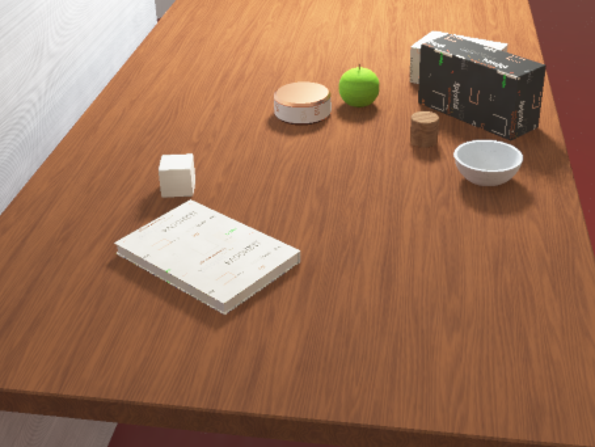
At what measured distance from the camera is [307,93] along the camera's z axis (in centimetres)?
125.9

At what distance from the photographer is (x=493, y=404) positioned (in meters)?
0.774

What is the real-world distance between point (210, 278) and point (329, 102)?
17.25 inches

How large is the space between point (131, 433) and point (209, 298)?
0.925m

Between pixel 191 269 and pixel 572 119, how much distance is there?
2188mm

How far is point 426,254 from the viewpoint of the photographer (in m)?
0.968

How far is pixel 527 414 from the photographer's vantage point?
76.3 cm

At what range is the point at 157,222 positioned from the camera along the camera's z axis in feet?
3.319

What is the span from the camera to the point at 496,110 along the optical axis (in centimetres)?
118.9

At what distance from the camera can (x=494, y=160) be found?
1.120 m

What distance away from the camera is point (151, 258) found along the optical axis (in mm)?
948

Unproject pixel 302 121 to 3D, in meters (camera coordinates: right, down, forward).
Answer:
(0.006, -0.148, 1.243)

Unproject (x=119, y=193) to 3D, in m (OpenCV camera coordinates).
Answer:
(-0.230, -0.039, 1.101)

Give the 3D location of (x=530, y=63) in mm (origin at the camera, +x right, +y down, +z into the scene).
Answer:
(315, -217, 1175)

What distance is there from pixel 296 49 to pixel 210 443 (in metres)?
0.782

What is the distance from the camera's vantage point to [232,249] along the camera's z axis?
0.959 metres
